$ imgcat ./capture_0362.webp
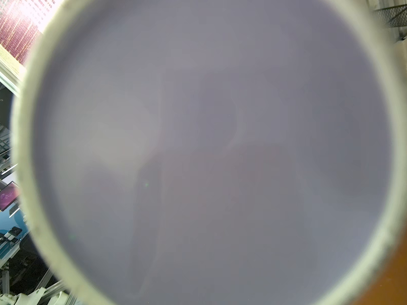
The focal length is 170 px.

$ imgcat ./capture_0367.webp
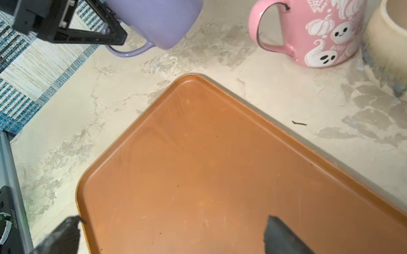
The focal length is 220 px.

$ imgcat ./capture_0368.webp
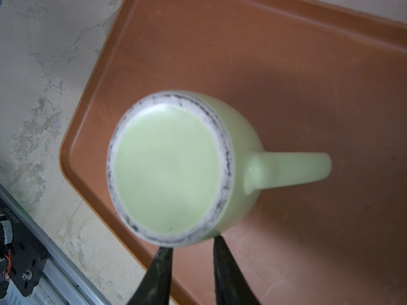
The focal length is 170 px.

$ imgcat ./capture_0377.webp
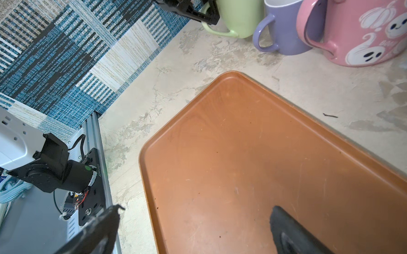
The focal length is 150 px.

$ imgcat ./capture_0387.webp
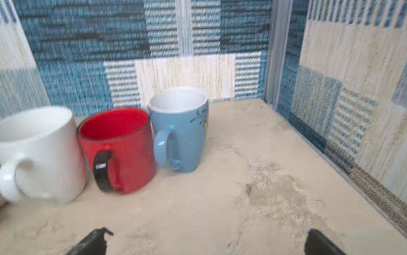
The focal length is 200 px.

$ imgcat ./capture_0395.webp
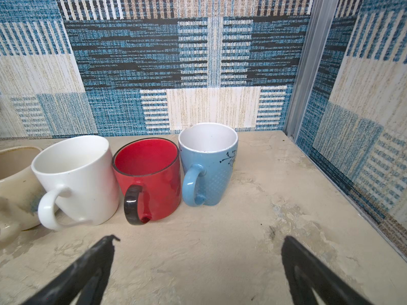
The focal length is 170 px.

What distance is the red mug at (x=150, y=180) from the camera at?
Approximately 200 mm

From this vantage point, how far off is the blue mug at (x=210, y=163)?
Approximately 210 mm

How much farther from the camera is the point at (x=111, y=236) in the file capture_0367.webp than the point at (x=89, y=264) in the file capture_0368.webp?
82 mm

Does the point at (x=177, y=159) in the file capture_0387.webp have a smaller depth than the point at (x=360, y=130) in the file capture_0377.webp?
No

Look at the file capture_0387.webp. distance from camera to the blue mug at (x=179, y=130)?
Approximately 255 mm

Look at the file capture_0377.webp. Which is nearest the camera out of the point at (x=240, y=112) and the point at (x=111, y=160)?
The point at (x=240, y=112)

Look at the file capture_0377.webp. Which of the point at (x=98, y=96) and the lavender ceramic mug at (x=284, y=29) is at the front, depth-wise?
The lavender ceramic mug at (x=284, y=29)

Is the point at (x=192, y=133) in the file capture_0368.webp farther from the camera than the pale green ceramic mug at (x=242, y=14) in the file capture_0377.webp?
No

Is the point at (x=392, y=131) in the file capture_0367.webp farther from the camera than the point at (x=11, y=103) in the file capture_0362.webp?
No

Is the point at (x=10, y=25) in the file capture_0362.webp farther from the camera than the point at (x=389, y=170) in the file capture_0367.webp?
Yes

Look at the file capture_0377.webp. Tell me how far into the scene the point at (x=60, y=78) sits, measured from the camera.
Approximately 496 mm

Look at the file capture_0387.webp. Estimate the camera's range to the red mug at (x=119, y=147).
Approximately 235 mm

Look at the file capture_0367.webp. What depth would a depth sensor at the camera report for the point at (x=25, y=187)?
Approximately 412 mm

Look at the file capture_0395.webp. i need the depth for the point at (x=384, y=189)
Approximately 285 mm

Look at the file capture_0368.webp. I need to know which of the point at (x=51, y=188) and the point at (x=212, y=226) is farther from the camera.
The point at (x=51, y=188)

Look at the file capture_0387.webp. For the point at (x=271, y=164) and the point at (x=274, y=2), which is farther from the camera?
The point at (x=274, y=2)

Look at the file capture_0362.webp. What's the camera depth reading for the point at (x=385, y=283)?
Approximately 226 mm

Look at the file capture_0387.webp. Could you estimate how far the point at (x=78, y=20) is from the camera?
Approximately 438 mm

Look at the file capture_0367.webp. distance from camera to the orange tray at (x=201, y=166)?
Approximately 300 mm

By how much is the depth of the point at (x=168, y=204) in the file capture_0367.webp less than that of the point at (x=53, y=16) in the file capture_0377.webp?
135 mm

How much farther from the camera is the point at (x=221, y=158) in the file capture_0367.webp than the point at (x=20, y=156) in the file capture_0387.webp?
91 mm

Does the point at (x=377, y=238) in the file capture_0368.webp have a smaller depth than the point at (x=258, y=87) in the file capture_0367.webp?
Yes

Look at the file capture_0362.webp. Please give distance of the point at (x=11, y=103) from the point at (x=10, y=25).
Approximately 276 mm

